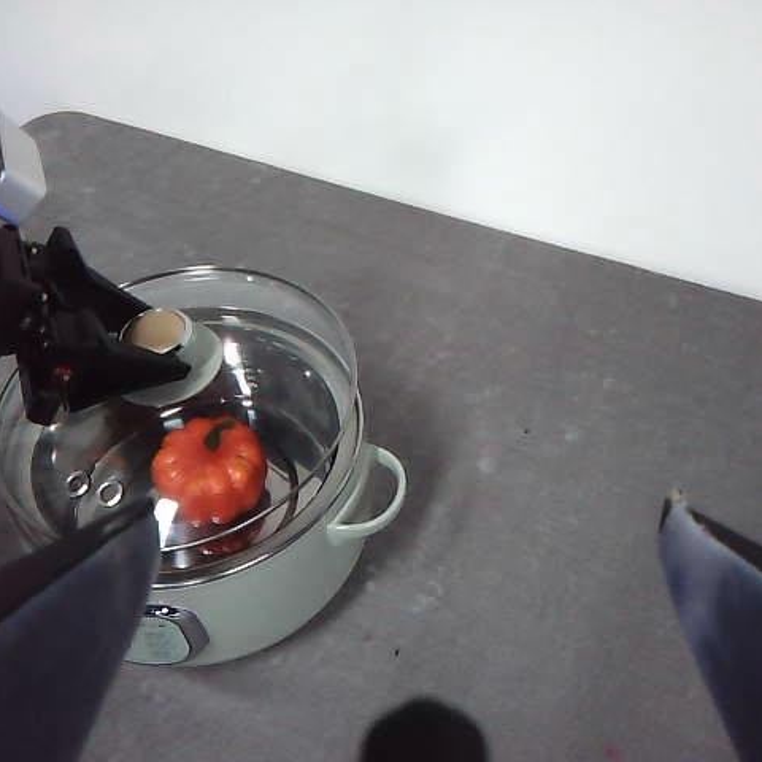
Input: I need the approach-axis distance from the fingertips to the pot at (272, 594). Tell me briefly.
Output: Roughly 258 mm.
Input: Work out how far left or right the orange pumpkin is from the claw. Tell me briefly.
Output: For the orange pumpkin: 141 mm left.
Input: After a 170 mm push forward along its pointing axis, is the end effector still shy of the orange pumpkin?
Output: yes
Input: With respect to the gripper, is the pot located on the left or on the right? Answer in a sentence.
Output: The answer is left.
